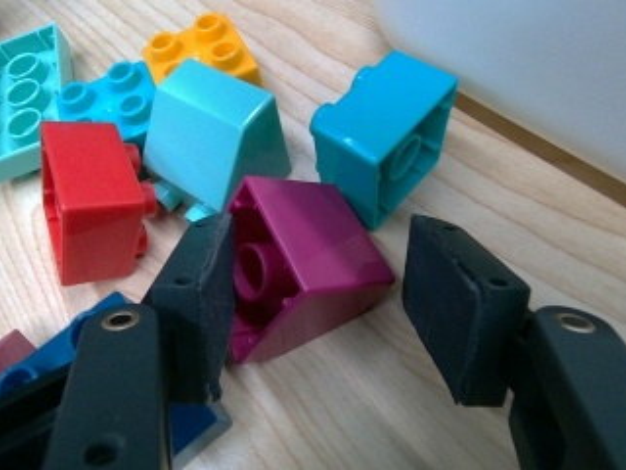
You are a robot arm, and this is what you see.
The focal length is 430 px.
the orange brick at <200, 46> z distance from camera:
13.6 centimetres
pixel <71, 181> z distance from camera:
9.5 centimetres
the blue-teal square brick at <386, 134> z distance from camera:
9.6 centimetres
the bin at <558, 79> z distance from camera:
10.0 centimetres
the red brick at <89, 200> z distance from camera:
9.4 centimetres
pixel <286, 408> z distance from camera:
10.0 centimetres
